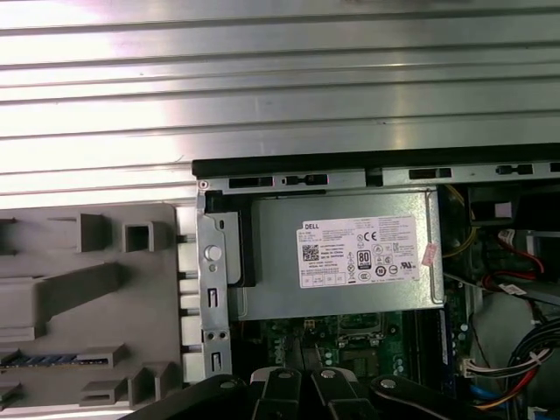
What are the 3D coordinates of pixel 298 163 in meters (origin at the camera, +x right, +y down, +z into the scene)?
(0.012, -0.031, 0.211)

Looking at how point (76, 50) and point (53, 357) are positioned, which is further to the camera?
point (76, 50)

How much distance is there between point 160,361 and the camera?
368mm

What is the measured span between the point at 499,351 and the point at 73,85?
55.2 cm

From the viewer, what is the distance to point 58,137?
1.247 ft

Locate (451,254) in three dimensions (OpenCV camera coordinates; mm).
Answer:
(161, 37, 322)

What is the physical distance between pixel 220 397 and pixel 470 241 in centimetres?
29.2

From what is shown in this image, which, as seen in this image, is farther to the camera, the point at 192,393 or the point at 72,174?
the point at 72,174

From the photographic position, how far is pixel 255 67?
38.6cm

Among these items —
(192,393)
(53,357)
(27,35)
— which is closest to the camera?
(192,393)

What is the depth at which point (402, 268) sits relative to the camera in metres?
0.222

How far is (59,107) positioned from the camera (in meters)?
0.381

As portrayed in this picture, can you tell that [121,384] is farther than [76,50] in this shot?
No

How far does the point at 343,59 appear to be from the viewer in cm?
38.8

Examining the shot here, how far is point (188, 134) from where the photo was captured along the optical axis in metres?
0.382

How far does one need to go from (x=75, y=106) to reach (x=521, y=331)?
1.799 feet

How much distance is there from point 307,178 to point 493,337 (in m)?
0.309

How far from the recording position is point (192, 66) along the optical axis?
38.5cm

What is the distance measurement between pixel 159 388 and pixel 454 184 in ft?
1.035

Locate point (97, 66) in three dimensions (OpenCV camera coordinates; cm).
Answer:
(-20.2, -16.6, 38.3)

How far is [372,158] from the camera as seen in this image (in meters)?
0.212

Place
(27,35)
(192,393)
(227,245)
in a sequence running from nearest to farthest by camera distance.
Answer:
(192,393) < (227,245) < (27,35)

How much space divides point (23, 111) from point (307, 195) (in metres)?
0.356
